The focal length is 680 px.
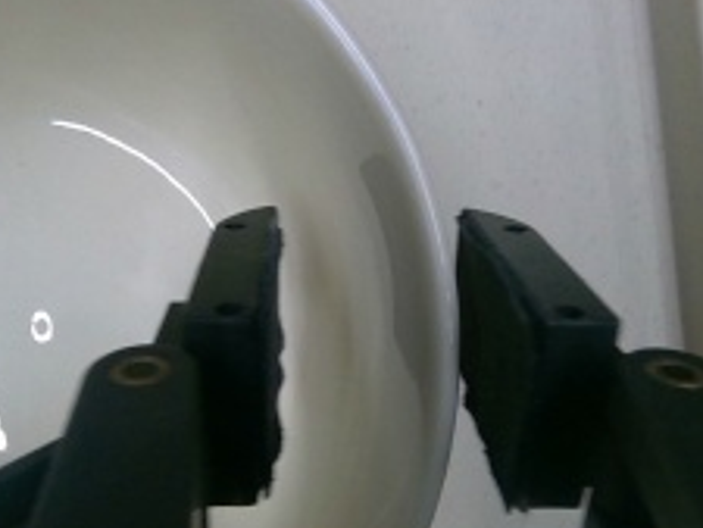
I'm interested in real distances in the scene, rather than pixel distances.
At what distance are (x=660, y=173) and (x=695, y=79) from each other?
0.065ft

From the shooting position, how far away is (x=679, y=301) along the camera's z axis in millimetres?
149

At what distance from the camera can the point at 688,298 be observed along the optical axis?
0.148 meters

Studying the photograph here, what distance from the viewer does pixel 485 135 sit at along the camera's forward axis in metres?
0.145

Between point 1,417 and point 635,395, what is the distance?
123 millimetres

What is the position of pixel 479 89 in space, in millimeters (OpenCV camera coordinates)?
(26, -36, 145)

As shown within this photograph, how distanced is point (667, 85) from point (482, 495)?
0.095 m

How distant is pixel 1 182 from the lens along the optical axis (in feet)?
0.422

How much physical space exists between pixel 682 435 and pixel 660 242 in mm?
92

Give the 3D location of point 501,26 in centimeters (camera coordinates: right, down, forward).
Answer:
(3.1, -4.9, 14.5)

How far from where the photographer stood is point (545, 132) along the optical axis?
0.479 feet

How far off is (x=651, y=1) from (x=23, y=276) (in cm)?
14.2

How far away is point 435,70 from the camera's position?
0.471 feet

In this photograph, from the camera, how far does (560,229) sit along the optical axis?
0.480 ft

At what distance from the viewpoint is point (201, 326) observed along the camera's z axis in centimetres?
7.6

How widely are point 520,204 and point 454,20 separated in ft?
0.133

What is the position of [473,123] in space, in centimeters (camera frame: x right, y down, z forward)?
(2.5, -2.9, 14.4)

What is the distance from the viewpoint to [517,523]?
146 millimetres
